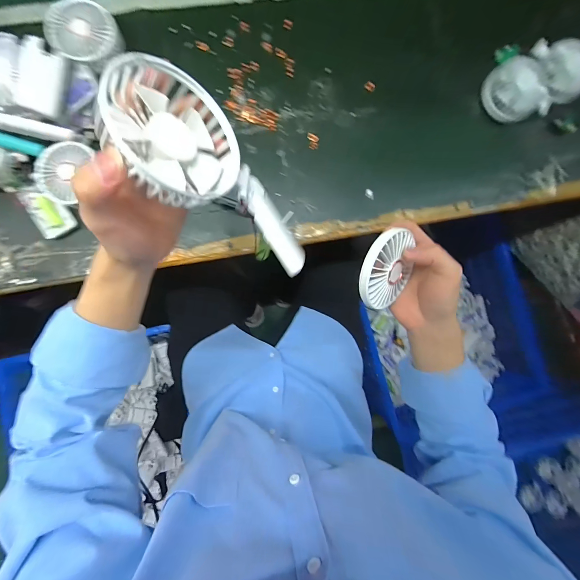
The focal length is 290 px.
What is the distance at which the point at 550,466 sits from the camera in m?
1.077

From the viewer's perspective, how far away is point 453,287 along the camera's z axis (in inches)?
10.92

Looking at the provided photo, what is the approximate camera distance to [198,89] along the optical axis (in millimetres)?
199

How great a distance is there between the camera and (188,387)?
54.5cm

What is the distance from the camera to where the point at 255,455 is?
1.111 feet

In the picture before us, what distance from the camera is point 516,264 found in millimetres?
766

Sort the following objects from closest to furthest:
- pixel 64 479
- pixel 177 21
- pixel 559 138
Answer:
pixel 64 479 → pixel 177 21 → pixel 559 138

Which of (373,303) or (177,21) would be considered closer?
(373,303)

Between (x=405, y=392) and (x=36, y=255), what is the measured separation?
589mm

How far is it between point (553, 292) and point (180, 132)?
0.856m

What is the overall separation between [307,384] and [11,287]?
490mm

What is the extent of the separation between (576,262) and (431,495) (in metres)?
0.653

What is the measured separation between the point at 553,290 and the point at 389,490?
674 mm

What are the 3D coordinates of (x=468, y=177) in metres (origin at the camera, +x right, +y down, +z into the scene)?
(0.307, -0.193, 0.493)

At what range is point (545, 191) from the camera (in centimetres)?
48.0

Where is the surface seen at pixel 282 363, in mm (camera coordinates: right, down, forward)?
(-13, 137, 534)

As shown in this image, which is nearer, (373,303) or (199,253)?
(373,303)

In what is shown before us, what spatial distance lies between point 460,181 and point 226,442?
0.550 meters

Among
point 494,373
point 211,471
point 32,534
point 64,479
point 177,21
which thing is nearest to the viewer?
point 32,534

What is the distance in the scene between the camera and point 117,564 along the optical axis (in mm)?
218

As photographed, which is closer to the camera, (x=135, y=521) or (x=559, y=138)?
(x=135, y=521)

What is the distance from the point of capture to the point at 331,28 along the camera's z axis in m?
0.462

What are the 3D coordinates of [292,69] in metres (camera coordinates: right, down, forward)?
(0.003, -0.349, 0.454)
